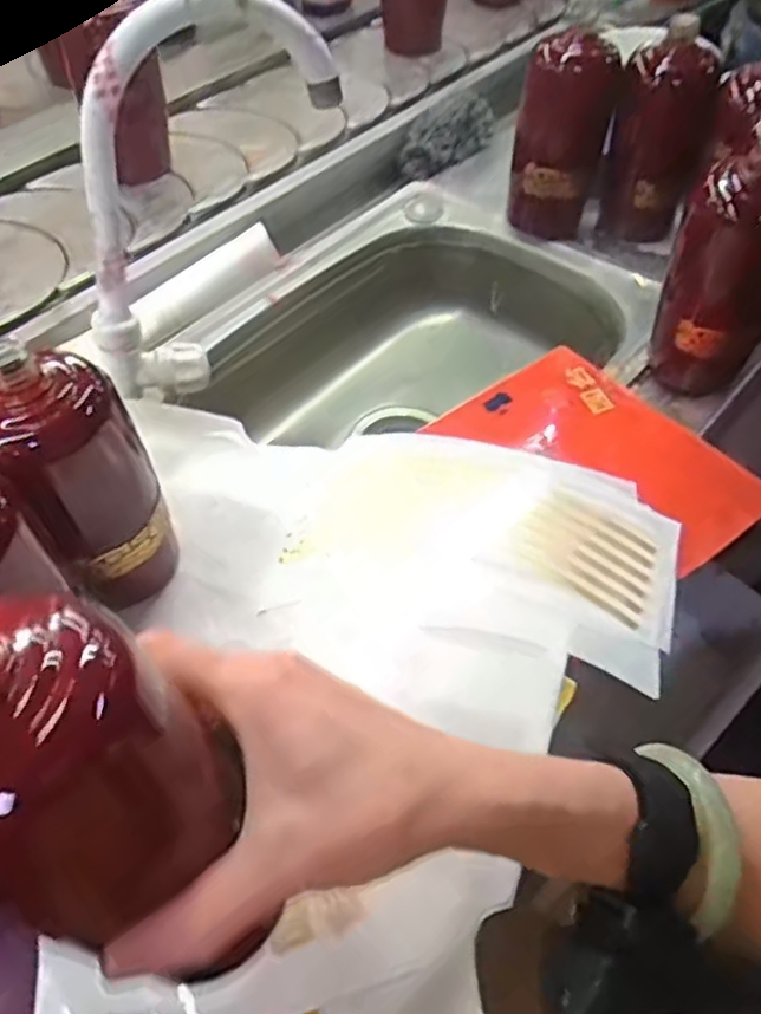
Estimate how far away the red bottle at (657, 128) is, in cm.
70.7
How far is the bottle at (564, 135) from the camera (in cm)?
72.4
